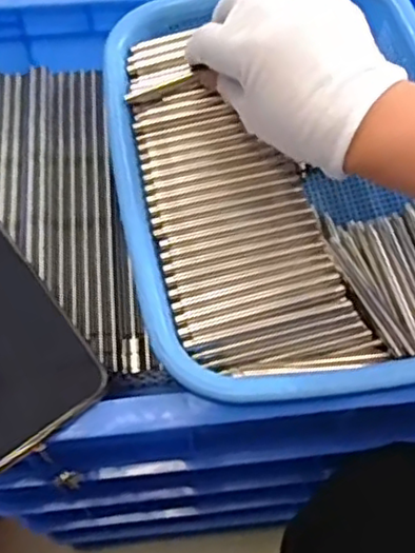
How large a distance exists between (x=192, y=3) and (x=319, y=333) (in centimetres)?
23.2

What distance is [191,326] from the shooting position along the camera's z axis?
375mm

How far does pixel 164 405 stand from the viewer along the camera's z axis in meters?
0.35

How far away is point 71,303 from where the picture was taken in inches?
17.55

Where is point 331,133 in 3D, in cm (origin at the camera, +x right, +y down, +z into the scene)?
(6.6, -7.7, 36.8)

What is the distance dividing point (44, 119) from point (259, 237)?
0.20 meters

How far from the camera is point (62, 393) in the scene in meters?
0.35

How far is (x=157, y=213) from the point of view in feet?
1.35

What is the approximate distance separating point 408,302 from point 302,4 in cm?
18.6

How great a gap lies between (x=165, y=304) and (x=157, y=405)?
0.05 m

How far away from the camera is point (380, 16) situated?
1.507ft

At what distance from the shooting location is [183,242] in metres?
0.40

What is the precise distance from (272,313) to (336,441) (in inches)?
4.65

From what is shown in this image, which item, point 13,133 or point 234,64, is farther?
point 13,133

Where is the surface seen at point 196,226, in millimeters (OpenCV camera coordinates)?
(-6, -30, 409)

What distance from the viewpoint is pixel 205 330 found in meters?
0.38

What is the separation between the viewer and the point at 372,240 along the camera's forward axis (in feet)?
1.45

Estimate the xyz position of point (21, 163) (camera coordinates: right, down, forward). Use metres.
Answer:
(-0.129, -0.079, 0.490)

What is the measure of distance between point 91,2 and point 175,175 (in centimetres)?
15.0
